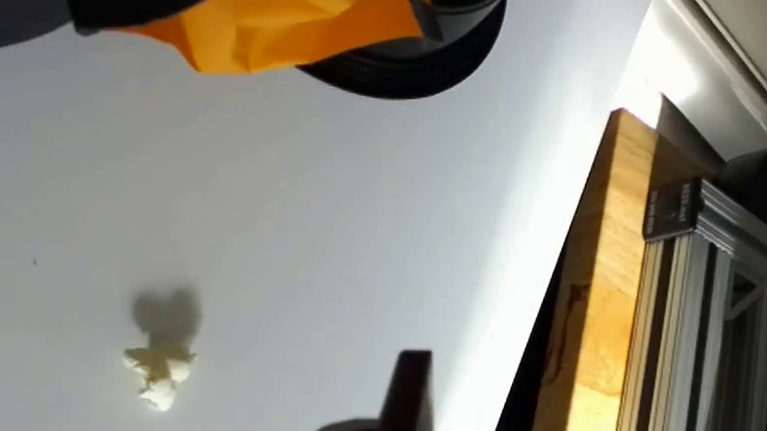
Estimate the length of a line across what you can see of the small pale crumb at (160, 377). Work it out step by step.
Real size: about 2.4 cm
Edges: (158, 346), (164, 411)
Size in pixels = sqrt((164 - 158)^2 + (411 - 346)^2) = 65 px
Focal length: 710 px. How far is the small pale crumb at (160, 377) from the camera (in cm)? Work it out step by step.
Distance from the camera = focal length * real size / size in pixels = 710 * 2.4 / 65 = 26.2 cm
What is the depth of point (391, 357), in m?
0.328
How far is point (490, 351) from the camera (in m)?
0.362
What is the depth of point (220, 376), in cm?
28.1
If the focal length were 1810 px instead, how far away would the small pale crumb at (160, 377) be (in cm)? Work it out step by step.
Distance from the camera = focal length * real size / size in pixels = 1810 * 2.4 / 65 = 66.8 cm
